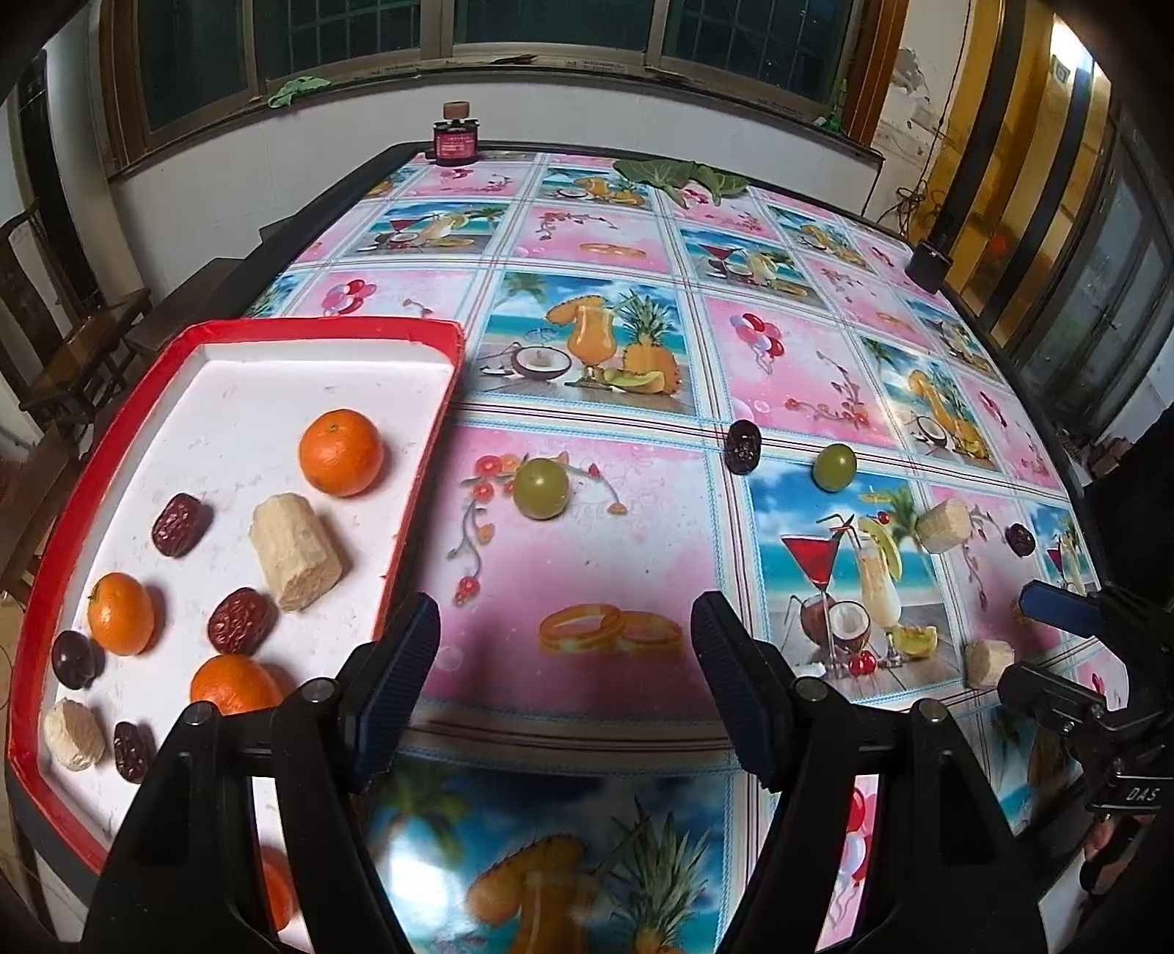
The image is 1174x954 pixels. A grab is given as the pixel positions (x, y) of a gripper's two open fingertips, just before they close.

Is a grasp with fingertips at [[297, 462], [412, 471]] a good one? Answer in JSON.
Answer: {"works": true}

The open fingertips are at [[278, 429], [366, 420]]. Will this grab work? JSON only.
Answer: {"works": false, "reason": "slips"}

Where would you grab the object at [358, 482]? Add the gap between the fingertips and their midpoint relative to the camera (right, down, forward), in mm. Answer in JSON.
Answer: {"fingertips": [[296, 490], [400, 486]], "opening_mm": 50, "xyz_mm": [-94, 3, 180]}

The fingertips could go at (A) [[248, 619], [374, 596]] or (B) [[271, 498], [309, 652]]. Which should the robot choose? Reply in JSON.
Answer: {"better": "B", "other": "slips"}

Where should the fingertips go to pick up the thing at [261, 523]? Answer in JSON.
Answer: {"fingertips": [[254, 591], [355, 526]]}

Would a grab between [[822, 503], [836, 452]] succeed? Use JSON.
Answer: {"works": true}

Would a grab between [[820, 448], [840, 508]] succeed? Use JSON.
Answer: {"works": true}

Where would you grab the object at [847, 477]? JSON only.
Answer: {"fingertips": [[799, 448], [857, 504]]}

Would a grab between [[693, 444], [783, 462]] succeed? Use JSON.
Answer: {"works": true}

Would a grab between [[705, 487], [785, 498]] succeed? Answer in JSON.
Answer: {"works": false, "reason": "misses"}

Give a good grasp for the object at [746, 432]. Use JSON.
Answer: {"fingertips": [[704, 449], [772, 457]]}

